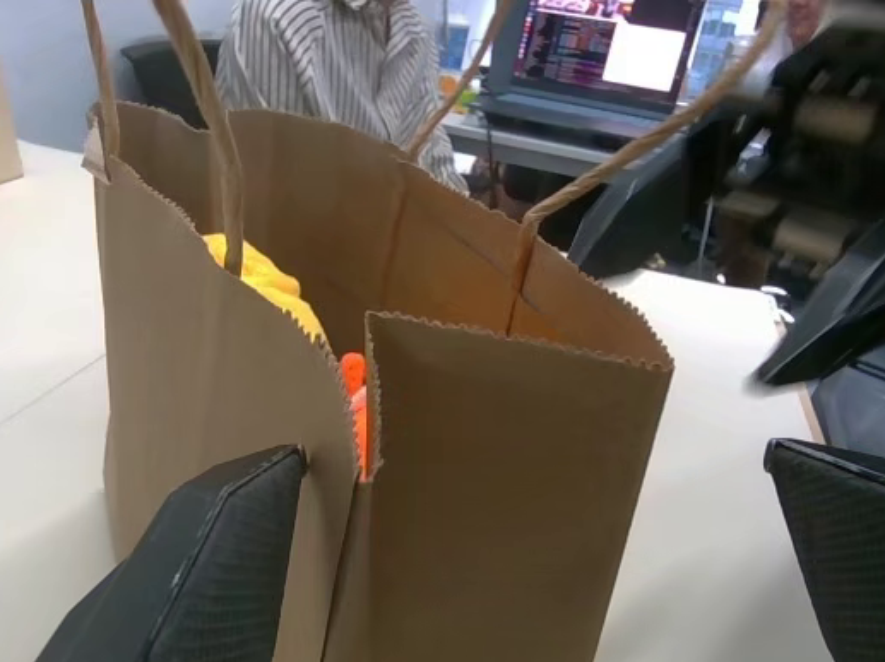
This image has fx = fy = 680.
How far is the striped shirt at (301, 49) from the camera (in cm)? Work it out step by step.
Actual span ≈ 28.9 cm
Opposite edges: (228, 33), (436, 81)
Span in pixels = √((436 - 228)² + (81 - 33)²) = 213 px
Distance from the camera = focal length × actual span / span in pixels = 680 × 28.9 / 213 = 92.3 cm
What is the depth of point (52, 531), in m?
0.281
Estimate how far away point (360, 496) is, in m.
0.100
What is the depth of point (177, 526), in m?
0.069
